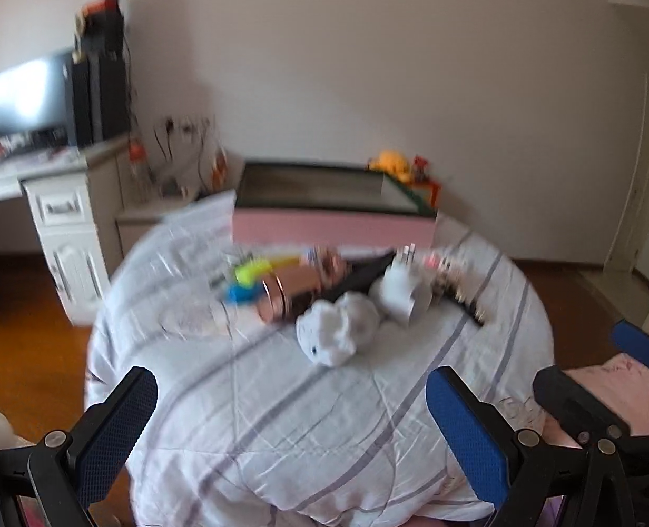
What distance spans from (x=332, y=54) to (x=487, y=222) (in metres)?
1.314

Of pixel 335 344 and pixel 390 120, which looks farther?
pixel 390 120

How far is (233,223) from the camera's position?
15.36 inches

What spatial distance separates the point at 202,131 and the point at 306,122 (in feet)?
1.553

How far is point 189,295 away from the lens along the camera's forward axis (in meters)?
0.301

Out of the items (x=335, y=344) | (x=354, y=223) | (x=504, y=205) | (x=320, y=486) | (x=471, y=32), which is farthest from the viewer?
(x=504, y=205)

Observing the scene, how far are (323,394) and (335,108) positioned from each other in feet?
4.616

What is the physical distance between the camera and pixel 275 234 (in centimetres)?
40.7

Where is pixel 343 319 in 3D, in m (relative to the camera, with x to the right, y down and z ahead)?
(0.014, 0.042, 0.242)

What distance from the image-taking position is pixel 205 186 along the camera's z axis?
56.27 inches

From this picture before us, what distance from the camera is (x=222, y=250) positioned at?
389 millimetres

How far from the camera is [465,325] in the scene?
0.313 meters

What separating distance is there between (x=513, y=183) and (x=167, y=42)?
6.605ft

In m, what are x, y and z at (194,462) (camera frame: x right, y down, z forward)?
(-0.082, 0.131, 0.172)

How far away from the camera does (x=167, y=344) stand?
243 millimetres

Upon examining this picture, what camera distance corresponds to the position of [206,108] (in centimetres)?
126.3

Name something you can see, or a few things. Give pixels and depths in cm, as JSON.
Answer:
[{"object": "rose-coloured cylinder", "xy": [292, 292], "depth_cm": 27.5}, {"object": "white plug-like block", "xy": [405, 290], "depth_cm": 29.5}, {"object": "shallow pink-sided box", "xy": [334, 229], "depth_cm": 41.7}]

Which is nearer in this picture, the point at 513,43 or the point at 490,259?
the point at 490,259
